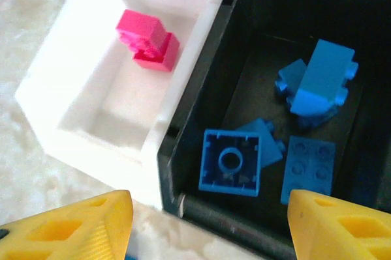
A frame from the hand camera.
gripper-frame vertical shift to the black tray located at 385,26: Up 4.9 cm.
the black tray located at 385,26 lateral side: Right.
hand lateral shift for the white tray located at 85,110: Left 11.5 cm.
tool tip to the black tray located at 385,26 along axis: 9.3 cm.
